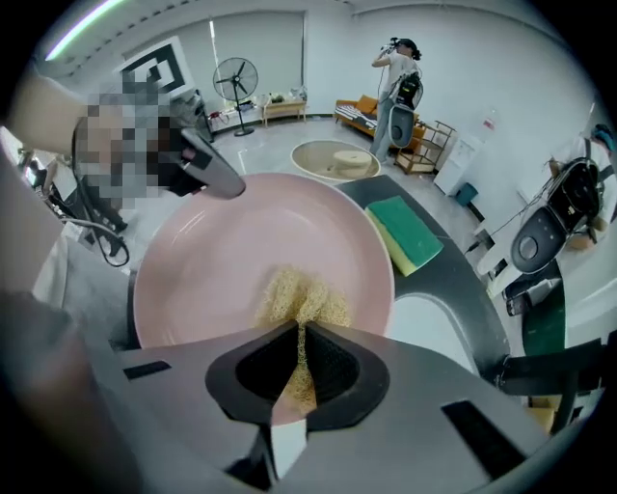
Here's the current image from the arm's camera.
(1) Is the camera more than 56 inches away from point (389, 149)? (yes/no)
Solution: Yes.
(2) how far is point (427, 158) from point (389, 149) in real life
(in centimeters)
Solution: Roughly 61 centimeters.
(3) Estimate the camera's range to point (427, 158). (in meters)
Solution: 1.63 meters from the camera.
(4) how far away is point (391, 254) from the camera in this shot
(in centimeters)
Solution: Roughly 15 centimeters from the viewpoint.
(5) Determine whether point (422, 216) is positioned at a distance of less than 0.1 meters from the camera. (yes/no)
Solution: No.
